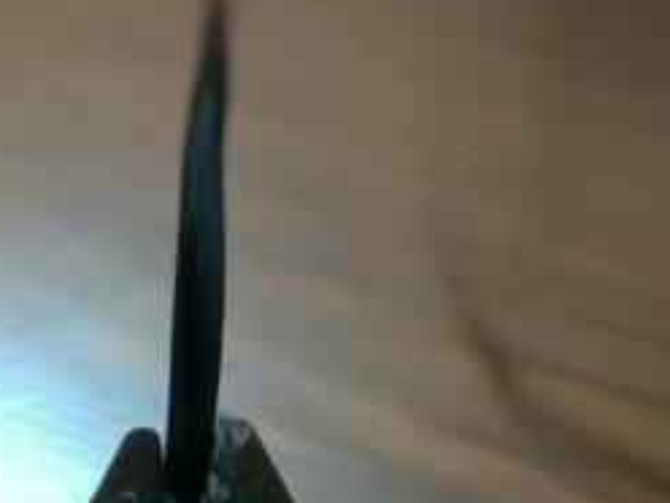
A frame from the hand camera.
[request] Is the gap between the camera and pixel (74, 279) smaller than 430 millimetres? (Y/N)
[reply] Y
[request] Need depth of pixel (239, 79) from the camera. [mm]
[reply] 251 millimetres
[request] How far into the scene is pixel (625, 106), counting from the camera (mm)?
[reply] 257 millimetres
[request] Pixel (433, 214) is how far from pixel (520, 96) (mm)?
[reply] 41 millimetres
